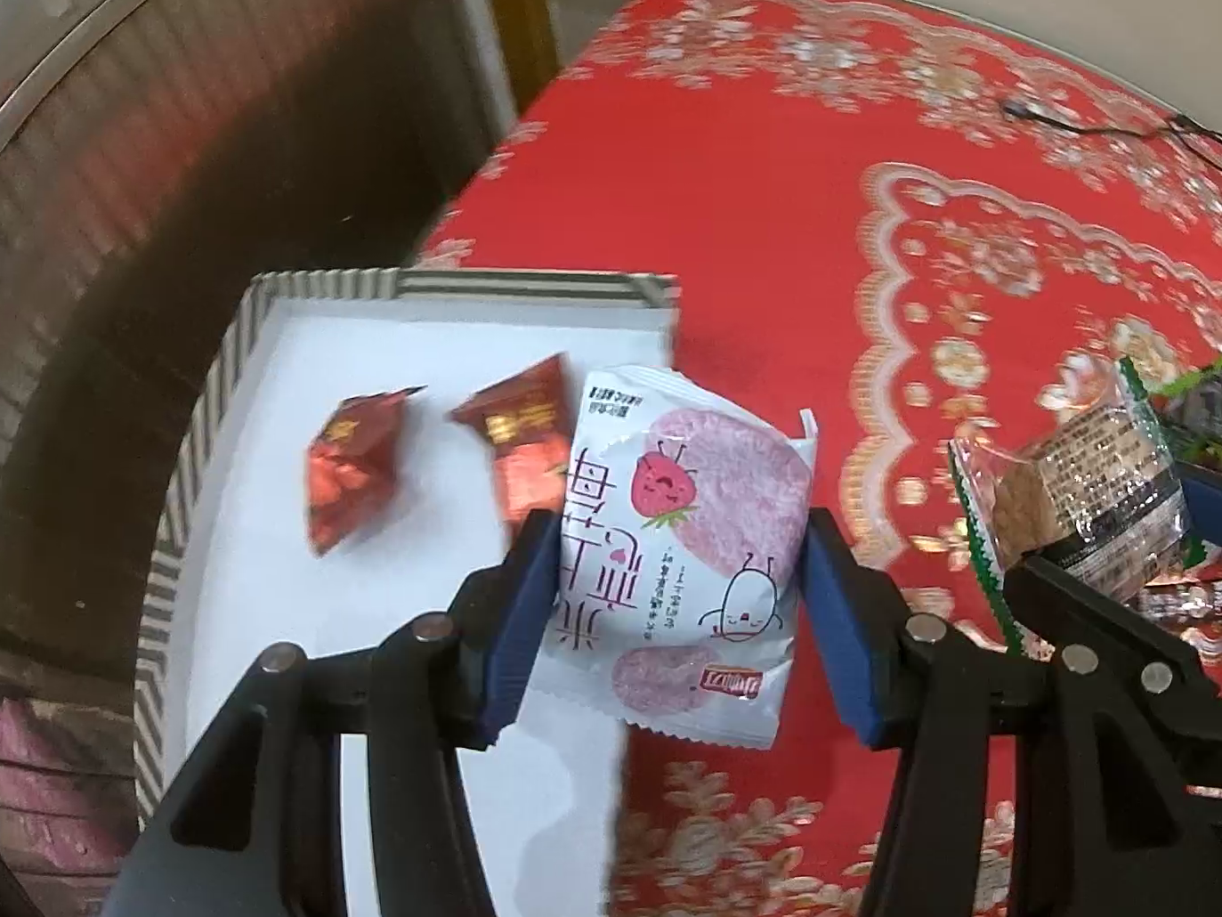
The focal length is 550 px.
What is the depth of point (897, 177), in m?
0.287
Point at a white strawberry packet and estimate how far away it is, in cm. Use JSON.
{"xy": [672, 628], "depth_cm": 10.1}
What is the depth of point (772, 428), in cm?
11.2
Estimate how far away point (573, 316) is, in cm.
22.9
